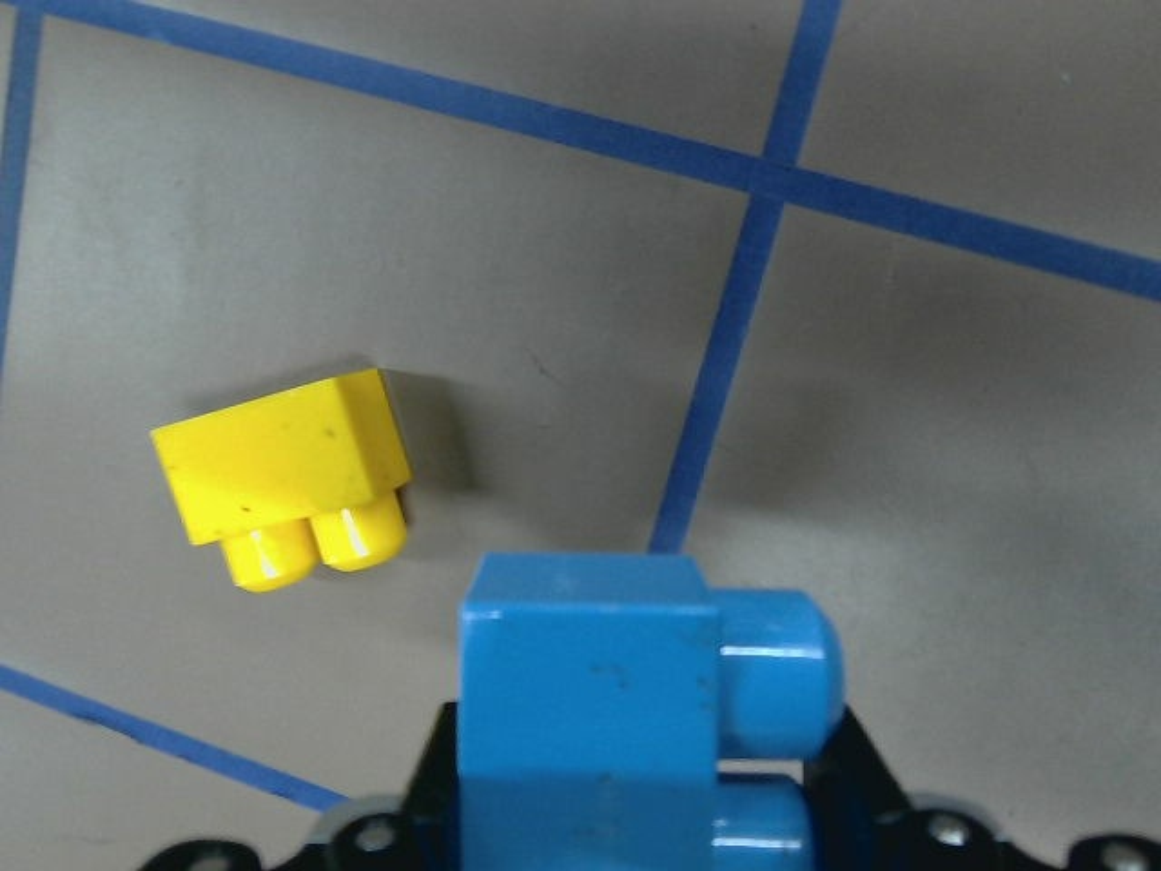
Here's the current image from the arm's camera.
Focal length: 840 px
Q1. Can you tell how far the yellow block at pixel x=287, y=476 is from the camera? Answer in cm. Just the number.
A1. 24.4

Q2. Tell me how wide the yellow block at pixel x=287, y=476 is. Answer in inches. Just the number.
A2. 2.7

